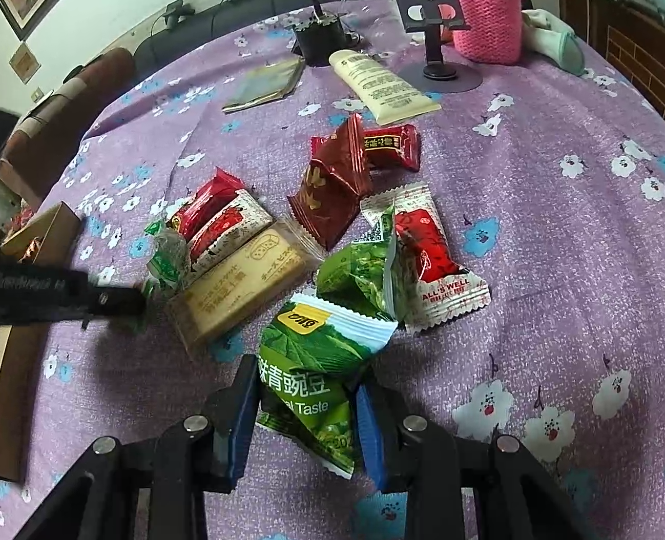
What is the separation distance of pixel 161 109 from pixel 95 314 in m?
0.421

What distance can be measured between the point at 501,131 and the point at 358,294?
0.519 ft

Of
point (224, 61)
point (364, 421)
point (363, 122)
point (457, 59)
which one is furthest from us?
point (224, 61)

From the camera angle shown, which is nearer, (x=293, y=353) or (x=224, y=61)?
(x=293, y=353)

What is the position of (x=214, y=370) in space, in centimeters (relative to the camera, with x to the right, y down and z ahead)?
(-5.7, 5.0, 14.2)

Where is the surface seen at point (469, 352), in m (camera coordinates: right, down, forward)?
(0.056, 0.033, 0.117)

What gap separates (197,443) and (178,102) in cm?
49.5

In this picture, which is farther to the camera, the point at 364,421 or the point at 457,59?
the point at 457,59

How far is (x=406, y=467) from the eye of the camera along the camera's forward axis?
0.062 meters

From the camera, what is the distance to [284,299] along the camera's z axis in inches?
6.10

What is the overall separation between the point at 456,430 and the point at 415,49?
372 millimetres

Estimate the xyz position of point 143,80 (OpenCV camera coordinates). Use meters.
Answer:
(-0.911, -0.965, 1.152)

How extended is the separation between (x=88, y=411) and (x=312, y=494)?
0.509ft

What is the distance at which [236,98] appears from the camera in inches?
11.99

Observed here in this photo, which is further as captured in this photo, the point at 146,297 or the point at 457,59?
the point at 457,59

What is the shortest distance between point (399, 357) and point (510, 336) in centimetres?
4.9

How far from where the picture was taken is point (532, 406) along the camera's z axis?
0.098 m

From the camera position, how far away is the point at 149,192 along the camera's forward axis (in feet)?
0.805

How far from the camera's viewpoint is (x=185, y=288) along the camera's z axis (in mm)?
164

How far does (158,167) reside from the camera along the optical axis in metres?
0.276

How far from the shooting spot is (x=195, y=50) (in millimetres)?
398

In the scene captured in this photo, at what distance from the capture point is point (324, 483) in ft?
0.338

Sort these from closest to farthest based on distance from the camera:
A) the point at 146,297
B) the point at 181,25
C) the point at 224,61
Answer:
1. the point at 146,297
2. the point at 224,61
3. the point at 181,25
